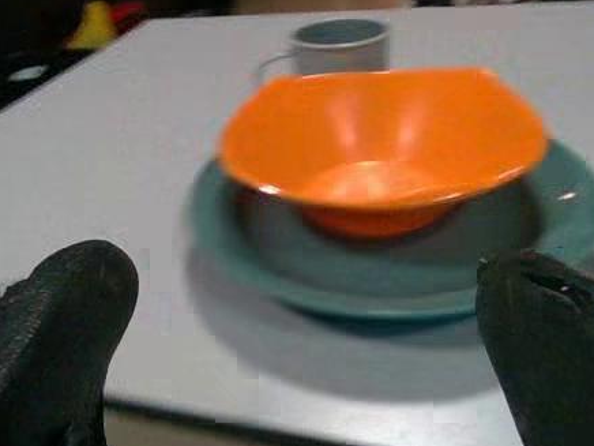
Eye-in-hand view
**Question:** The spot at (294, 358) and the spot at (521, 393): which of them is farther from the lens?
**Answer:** the spot at (294, 358)

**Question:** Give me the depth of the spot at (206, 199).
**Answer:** 0.343 m

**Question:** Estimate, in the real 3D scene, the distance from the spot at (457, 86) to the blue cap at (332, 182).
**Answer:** I don't see a blue cap.

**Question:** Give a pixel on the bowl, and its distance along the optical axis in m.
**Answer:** (380, 145), 0.387 m

